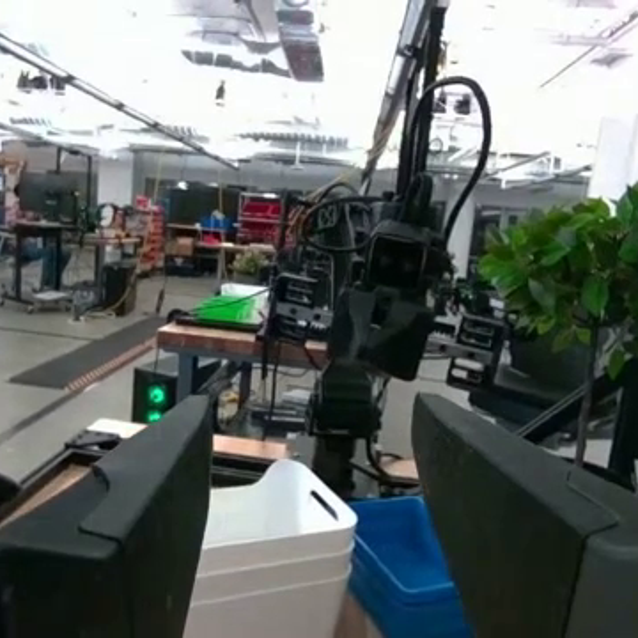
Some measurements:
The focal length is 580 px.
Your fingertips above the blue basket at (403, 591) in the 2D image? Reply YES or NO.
YES
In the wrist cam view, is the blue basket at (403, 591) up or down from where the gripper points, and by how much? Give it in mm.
321 mm down
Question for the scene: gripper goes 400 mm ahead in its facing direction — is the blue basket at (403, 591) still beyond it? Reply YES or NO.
NO
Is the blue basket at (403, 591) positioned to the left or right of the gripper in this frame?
right
